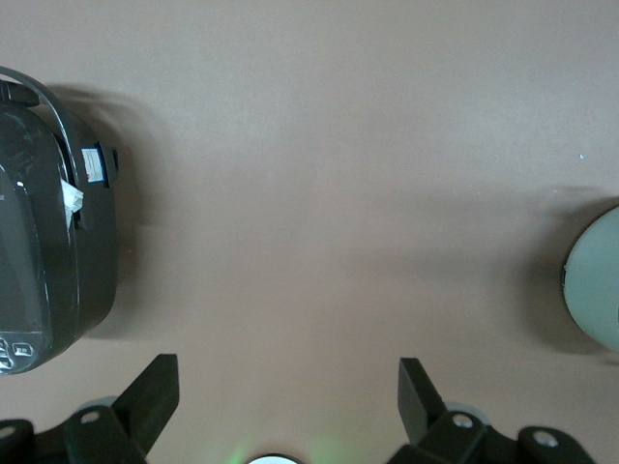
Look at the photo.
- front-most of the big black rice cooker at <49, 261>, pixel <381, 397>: the big black rice cooker at <49, 261>
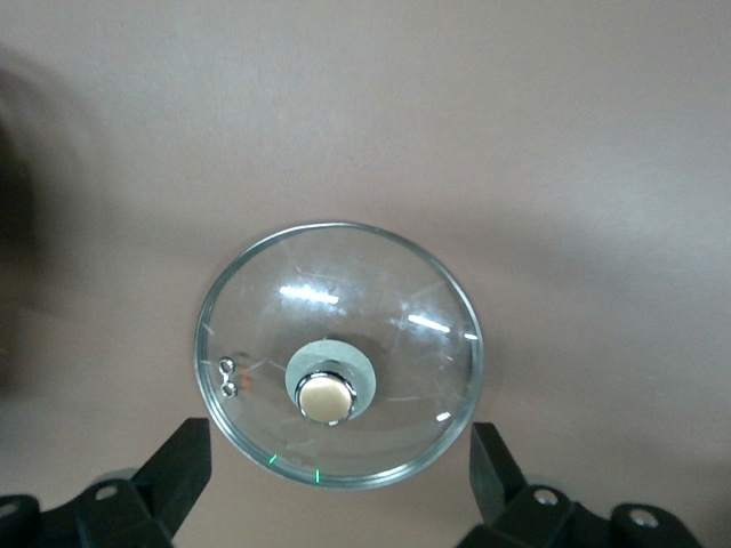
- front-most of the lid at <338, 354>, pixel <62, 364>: the lid at <338, 354>
